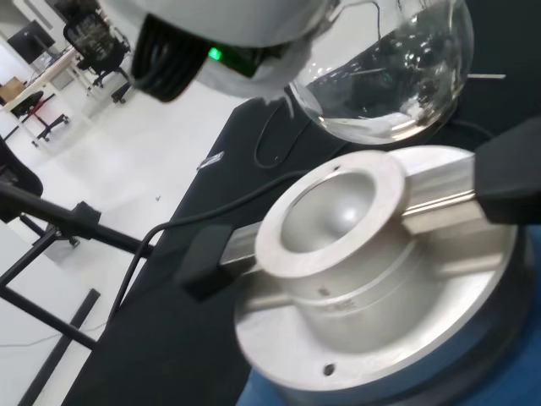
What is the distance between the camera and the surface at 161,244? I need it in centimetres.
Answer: Somewhere near 62.4 cm.
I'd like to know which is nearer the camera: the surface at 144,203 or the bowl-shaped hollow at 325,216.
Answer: The bowl-shaped hollow at 325,216 sits closer.
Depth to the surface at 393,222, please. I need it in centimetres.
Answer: Depth: 20.2 cm.
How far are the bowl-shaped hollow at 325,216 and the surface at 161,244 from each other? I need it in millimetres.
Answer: 413 mm or so.
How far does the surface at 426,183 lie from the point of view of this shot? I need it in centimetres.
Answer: The camera is 20.9 cm from the surface at 426,183.
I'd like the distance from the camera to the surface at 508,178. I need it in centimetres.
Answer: It's 18.0 cm away.
